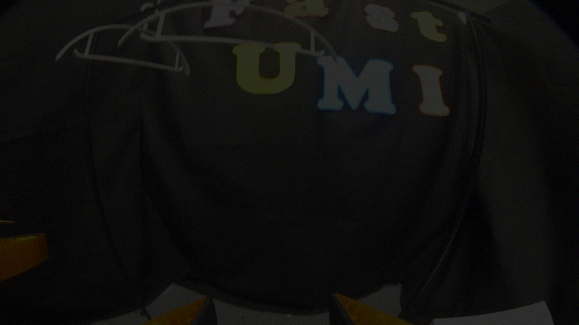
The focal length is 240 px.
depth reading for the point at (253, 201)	1049mm
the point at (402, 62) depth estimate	941mm
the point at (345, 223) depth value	1046mm
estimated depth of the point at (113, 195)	866mm
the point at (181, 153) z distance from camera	1043mm
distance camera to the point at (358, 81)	972mm
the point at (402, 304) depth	1016mm
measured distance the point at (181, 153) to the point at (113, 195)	408mm
